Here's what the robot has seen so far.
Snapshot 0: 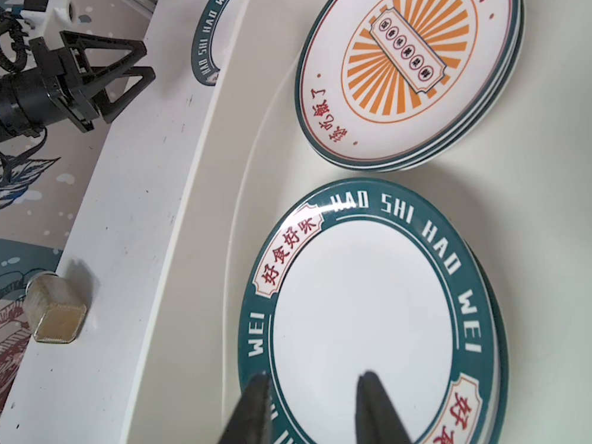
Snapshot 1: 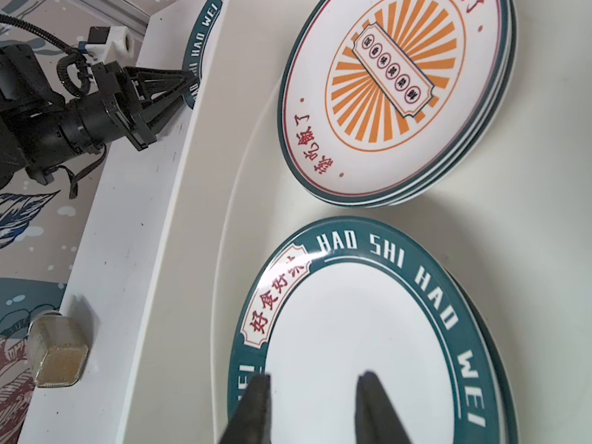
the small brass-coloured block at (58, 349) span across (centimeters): 7.9
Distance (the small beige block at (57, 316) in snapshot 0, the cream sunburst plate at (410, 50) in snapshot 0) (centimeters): 50.6
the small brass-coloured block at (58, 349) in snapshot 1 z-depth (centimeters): 48.6
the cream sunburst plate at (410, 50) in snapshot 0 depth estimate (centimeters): 29.8
